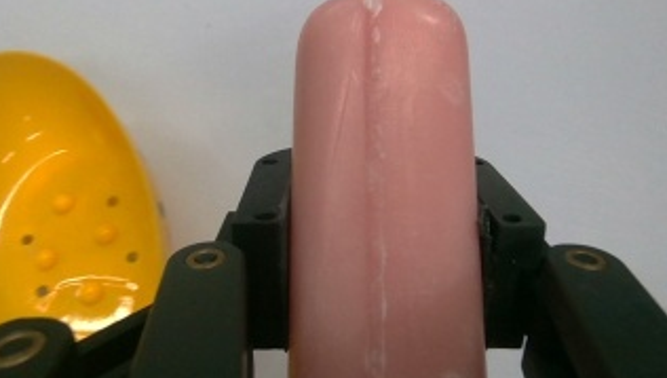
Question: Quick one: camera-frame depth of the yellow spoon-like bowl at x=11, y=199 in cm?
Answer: about 16.6cm

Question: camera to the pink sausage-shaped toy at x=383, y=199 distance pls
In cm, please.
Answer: about 7.4cm

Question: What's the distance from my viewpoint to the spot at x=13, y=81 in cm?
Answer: about 16.1cm

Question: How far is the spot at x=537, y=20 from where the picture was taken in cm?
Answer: about 25.3cm

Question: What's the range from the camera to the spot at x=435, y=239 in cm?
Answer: about 7.4cm

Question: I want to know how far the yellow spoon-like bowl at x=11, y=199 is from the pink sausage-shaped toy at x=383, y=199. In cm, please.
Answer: about 15.4cm

